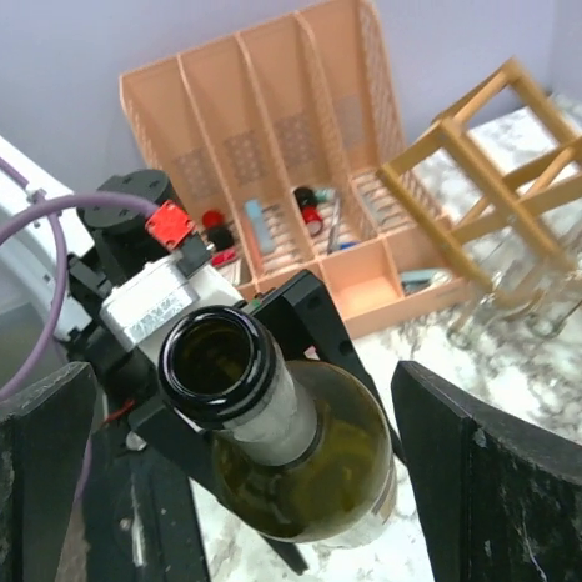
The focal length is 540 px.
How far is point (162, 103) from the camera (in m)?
0.731
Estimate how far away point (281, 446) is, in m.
0.174
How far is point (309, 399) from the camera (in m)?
0.187
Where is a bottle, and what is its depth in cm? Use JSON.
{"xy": [290, 412], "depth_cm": 16.2}
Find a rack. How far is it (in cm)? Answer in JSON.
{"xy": [510, 209], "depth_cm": 51.4}
